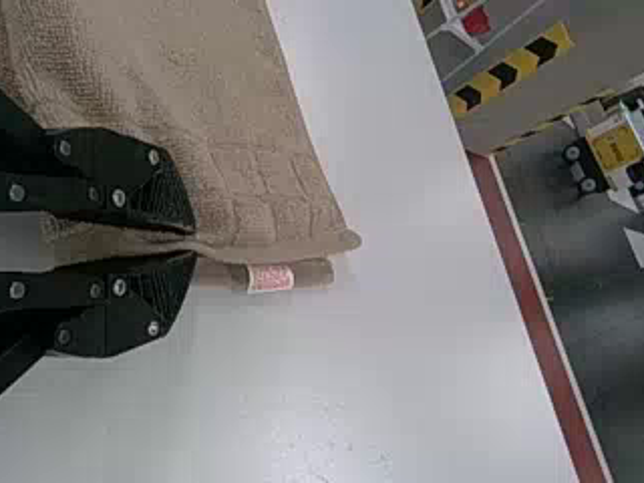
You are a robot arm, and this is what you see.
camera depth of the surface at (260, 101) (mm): 298
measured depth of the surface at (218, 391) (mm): 211
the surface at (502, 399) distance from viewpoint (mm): 368
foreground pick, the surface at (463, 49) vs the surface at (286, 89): surface at (286, 89)
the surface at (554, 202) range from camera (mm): 3862
